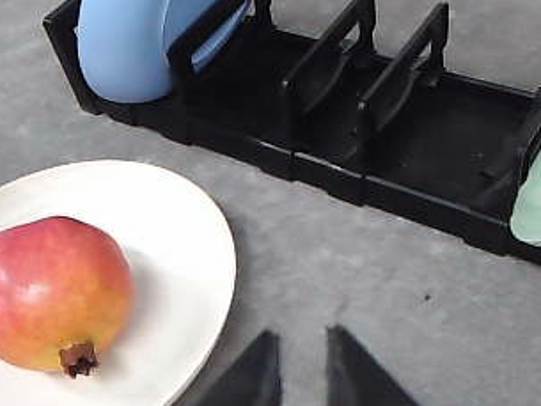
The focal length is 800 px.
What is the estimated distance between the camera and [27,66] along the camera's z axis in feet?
2.11

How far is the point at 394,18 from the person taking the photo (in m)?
0.60

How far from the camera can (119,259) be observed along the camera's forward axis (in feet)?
1.39

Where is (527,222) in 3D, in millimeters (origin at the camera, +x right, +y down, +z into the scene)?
(130, 10, 403)

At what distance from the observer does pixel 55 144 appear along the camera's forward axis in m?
0.57

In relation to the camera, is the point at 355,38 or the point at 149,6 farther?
the point at 355,38

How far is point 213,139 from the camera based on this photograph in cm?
53.0

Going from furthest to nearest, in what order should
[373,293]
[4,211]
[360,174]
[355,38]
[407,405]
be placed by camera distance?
[355,38], [4,211], [360,174], [373,293], [407,405]

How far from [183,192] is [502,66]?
0.784 feet

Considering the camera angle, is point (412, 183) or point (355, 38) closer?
point (412, 183)

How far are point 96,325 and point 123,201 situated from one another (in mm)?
113

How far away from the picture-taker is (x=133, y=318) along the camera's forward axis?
0.46m

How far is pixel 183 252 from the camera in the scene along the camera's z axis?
47.0 centimetres

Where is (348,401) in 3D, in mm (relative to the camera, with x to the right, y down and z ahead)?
(10, 25, 100)

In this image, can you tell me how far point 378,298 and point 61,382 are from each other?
0.17 m

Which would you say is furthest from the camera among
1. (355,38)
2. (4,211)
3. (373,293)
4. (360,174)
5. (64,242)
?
(355,38)

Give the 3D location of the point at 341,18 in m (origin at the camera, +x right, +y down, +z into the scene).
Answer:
(0.045, -0.117, 0.503)

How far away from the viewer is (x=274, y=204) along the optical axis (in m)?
0.50

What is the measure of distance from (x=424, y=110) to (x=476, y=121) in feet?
0.11

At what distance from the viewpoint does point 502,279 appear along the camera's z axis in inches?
17.00

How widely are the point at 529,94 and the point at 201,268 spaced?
23.2cm

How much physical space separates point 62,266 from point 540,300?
9.61 inches

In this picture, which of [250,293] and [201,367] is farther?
[250,293]
